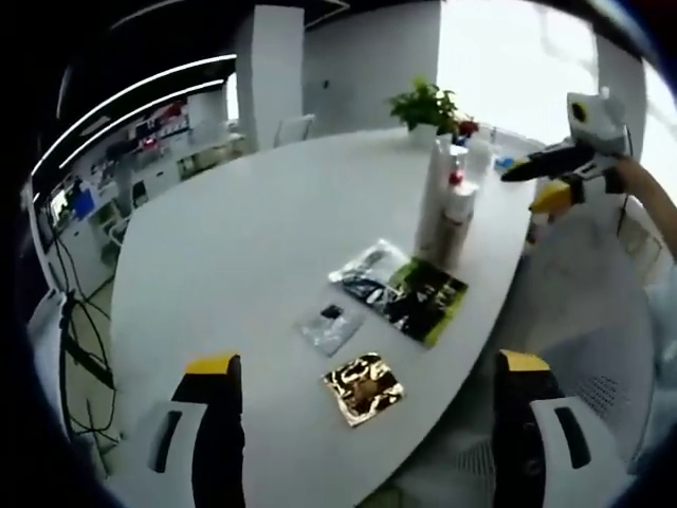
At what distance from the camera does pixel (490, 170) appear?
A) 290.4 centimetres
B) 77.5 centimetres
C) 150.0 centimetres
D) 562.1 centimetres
B
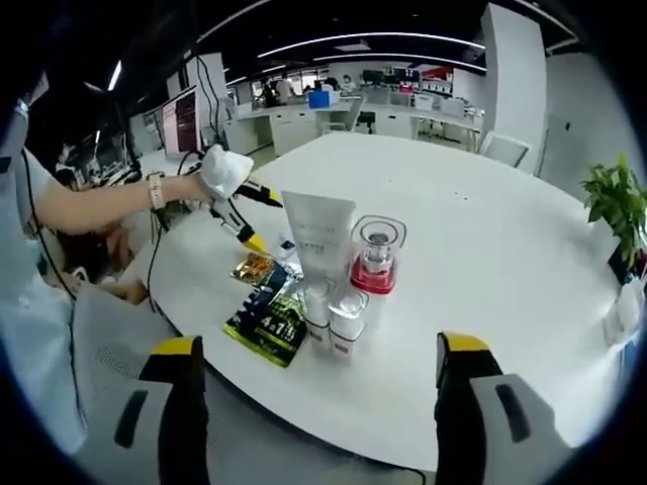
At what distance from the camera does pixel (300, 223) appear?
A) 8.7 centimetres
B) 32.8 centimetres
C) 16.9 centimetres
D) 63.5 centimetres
C
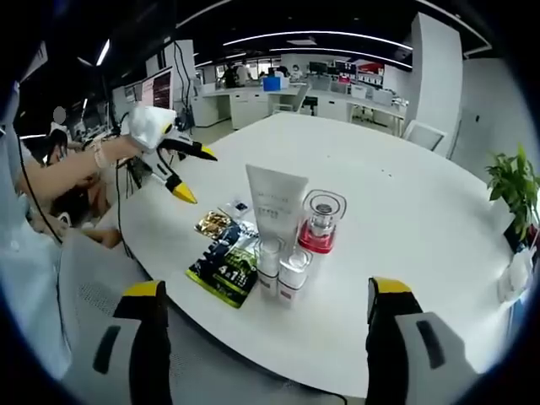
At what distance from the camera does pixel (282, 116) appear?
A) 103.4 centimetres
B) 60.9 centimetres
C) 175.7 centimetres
A
